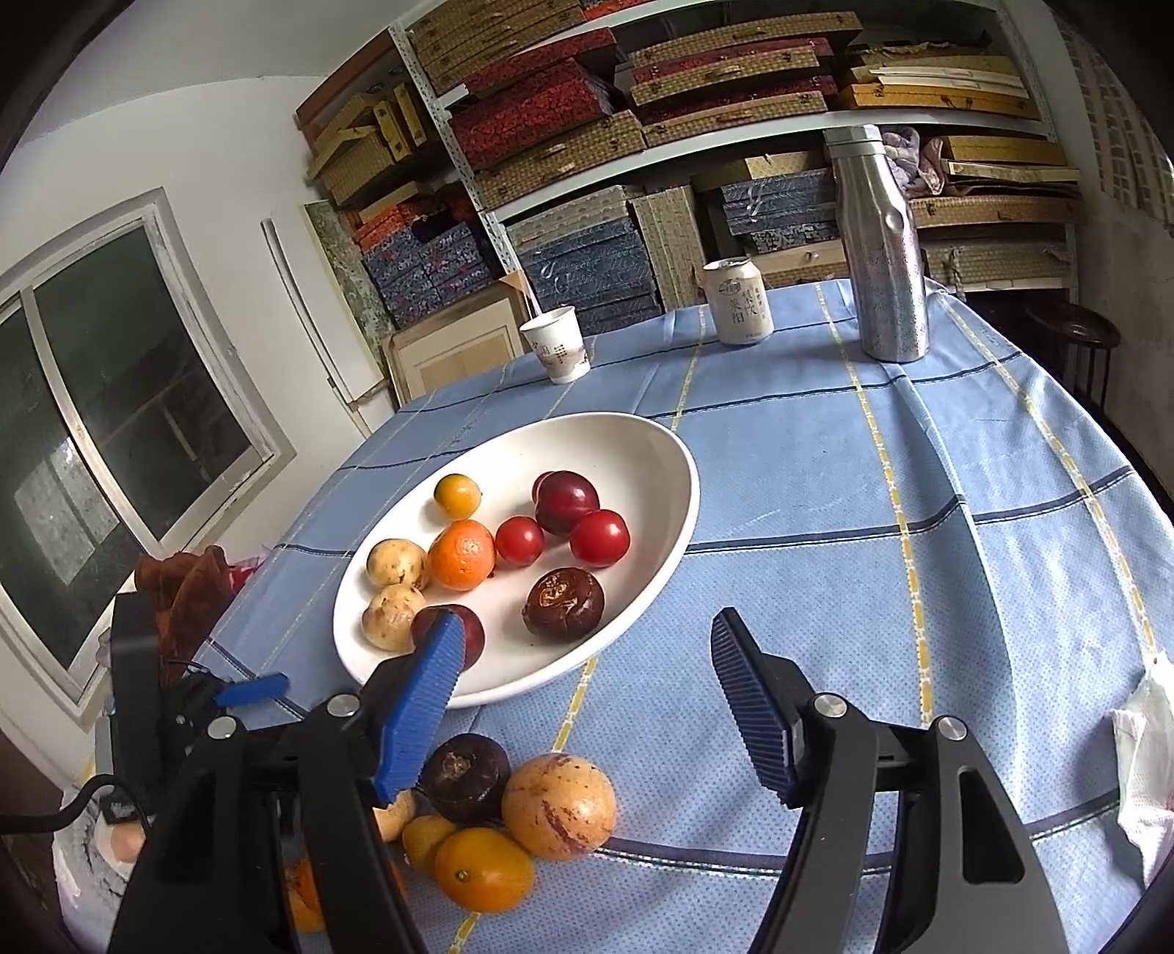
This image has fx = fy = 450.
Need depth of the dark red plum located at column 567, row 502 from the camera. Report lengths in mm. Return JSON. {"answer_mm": 268}
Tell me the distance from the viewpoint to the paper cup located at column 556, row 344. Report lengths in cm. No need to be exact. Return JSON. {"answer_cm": 52}
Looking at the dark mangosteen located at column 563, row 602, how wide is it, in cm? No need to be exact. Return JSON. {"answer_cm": 4}
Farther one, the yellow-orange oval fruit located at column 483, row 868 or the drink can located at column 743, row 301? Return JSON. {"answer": "drink can"}
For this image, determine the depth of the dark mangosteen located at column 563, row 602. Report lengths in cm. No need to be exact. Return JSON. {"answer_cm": 21}
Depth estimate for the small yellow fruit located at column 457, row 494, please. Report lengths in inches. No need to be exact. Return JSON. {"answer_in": 13}
